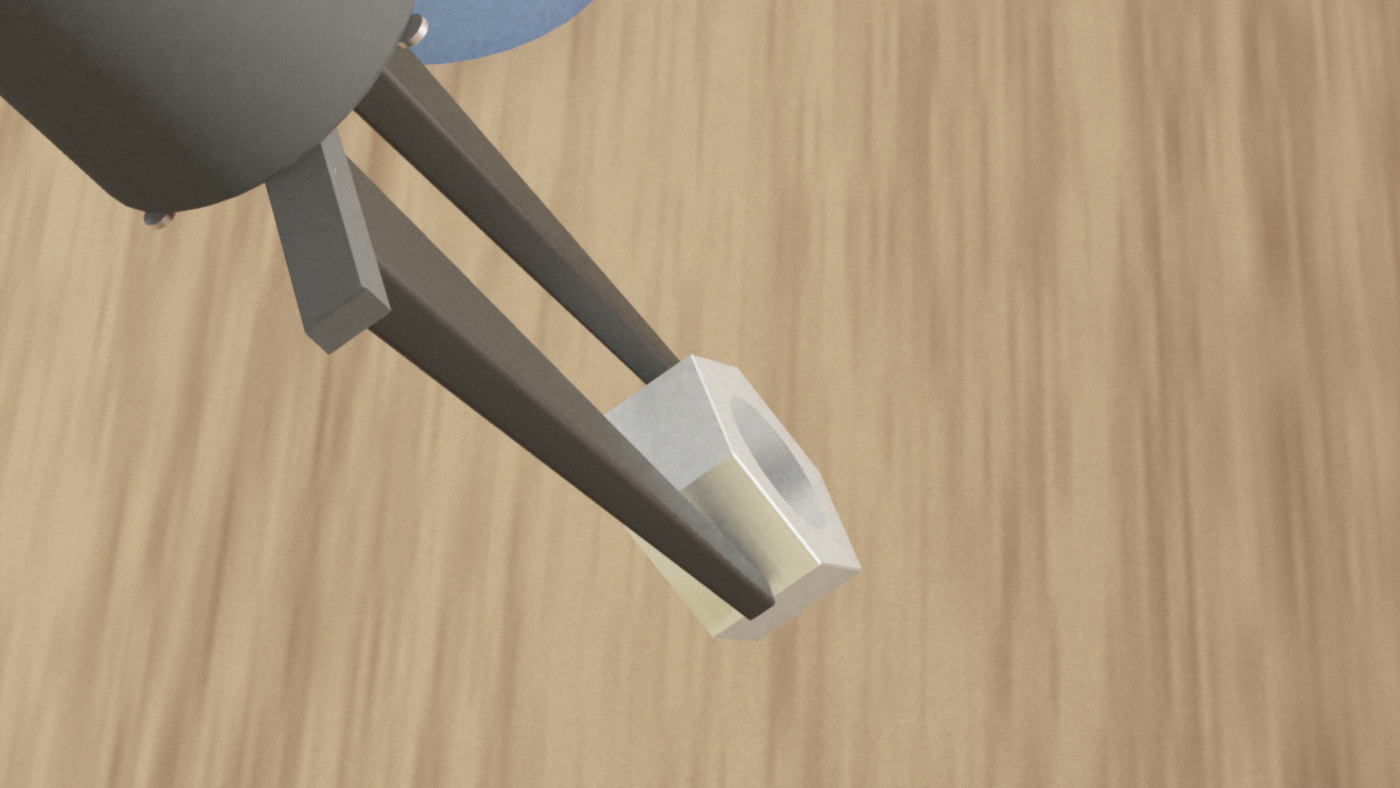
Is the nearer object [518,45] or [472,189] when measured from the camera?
[472,189]

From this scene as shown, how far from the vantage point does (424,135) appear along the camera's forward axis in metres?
0.680

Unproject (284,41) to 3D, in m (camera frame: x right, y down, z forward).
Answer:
(-0.055, -0.046, 0.604)

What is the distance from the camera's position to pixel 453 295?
2.061ft

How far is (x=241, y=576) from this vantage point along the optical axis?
97.8 cm

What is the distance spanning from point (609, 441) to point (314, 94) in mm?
77

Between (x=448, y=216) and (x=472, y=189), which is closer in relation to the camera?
(x=472, y=189)

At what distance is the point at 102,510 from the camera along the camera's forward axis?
99.1 cm

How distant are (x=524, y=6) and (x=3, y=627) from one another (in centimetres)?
21.2

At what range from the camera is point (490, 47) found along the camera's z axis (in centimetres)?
109.1

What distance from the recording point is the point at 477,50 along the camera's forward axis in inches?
42.90

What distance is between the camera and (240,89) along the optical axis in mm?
605

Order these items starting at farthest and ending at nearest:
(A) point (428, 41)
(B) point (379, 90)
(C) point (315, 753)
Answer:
1. (A) point (428, 41)
2. (C) point (315, 753)
3. (B) point (379, 90)

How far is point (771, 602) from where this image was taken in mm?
687

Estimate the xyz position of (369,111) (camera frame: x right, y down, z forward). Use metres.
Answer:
(-0.049, -0.042, 0.675)

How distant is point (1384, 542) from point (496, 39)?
251 mm

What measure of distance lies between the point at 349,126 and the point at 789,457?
375 millimetres
